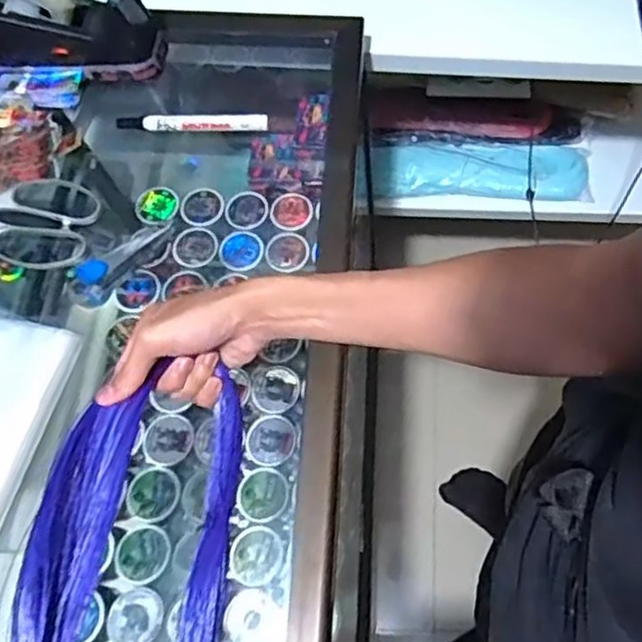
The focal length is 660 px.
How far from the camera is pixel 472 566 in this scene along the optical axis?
1.333 meters

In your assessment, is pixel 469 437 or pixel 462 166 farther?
pixel 469 437

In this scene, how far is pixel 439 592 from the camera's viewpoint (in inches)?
53.16

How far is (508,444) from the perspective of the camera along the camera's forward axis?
1407mm

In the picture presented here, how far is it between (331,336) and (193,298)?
10.2 cm

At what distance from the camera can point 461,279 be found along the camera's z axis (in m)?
0.432

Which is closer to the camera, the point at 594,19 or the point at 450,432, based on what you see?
the point at 594,19

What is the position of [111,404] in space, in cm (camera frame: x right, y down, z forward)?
(-14.5, 5.5, 51.7)

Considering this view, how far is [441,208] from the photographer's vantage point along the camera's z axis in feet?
3.768

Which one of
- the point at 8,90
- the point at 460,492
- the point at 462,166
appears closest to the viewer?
the point at 8,90

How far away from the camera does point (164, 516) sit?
2.548 feet

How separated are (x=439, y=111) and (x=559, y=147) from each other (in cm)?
22.8

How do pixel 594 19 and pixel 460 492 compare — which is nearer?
pixel 594 19

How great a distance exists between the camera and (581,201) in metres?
1.109

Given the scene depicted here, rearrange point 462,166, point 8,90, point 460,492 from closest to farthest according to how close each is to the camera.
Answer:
1. point 8,90
2. point 462,166
3. point 460,492

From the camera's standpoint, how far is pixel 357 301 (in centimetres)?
47.4

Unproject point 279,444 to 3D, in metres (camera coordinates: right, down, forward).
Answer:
(-0.038, 0.132, 0.781)

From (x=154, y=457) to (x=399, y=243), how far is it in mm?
1020

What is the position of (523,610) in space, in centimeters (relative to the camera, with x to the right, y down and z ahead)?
(14.4, 19.6, 47.1)

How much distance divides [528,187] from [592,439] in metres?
0.756

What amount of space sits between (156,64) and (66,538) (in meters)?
0.445

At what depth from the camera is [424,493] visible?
2.198 meters

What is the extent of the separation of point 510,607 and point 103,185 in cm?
83.9
